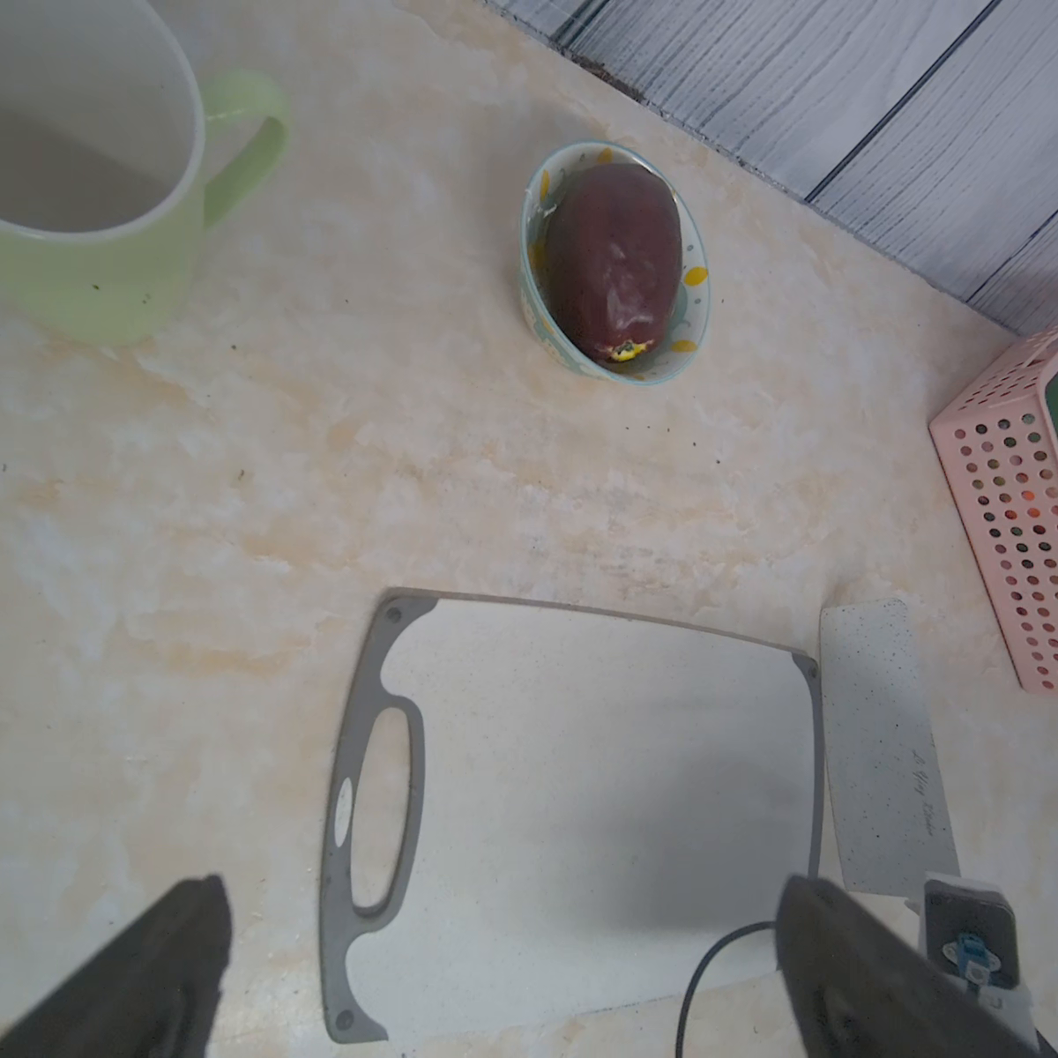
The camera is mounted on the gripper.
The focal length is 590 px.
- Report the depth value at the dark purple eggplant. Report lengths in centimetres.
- 28.5 cm
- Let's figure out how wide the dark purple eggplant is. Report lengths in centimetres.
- 6.6 cm
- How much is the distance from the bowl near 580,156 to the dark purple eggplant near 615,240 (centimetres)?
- 5.5 cm
